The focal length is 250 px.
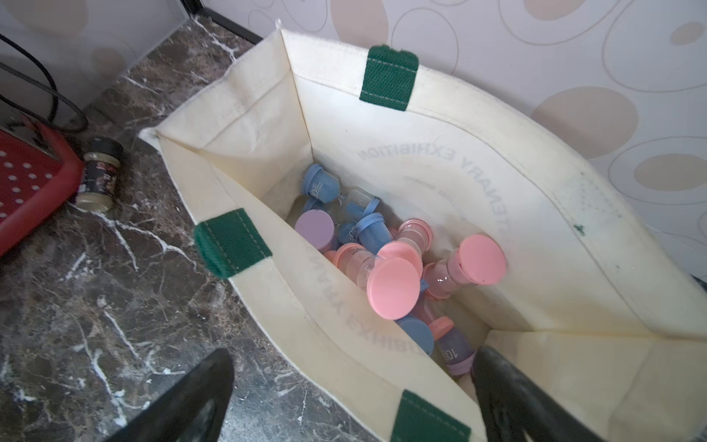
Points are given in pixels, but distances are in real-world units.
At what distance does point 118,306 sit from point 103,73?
46.7 centimetres

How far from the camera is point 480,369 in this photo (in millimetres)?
89

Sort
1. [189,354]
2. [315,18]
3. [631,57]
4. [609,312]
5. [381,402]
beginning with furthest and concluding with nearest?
1. [315,18]
2. [189,354]
3. [631,57]
4. [609,312]
5. [381,402]

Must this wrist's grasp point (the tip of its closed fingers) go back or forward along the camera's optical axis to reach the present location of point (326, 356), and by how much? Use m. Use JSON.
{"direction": "forward", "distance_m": 0.056}

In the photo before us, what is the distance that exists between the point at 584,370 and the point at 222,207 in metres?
0.261

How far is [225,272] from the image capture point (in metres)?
0.151

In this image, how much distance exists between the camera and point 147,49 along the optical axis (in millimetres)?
554

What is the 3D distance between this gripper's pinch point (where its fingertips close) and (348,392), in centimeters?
5.7

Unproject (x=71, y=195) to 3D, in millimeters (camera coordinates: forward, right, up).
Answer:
(398, -452, 36)

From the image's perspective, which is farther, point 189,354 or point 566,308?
point 189,354

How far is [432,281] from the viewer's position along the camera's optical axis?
0.280m

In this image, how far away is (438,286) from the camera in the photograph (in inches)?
10.83

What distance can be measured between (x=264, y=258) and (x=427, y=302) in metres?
0.193

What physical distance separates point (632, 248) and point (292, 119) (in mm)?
266

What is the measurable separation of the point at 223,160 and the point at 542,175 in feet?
0.791

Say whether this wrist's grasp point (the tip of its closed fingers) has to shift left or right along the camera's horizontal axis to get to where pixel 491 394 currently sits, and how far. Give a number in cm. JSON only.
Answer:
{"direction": "right", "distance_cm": 4.6}

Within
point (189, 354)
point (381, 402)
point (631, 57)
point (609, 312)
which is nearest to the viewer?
point (381, 402)

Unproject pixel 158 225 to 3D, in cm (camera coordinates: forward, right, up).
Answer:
(38.1, -29.9, -0.9)

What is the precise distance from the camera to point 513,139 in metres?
0.176

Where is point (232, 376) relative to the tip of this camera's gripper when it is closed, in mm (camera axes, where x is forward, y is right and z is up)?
(2, -48, -7)

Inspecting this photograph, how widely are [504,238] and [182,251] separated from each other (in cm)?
41.6

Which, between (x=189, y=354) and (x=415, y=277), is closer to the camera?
(x=415, y=277)

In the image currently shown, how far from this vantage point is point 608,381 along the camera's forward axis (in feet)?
0.475

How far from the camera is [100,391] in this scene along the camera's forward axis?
12.30 inches

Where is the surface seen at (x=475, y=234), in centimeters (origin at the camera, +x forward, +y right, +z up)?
(24.6, 12.3, -1.3)

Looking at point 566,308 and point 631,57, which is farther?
point 631,57

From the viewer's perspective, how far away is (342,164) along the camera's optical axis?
0.983 ft
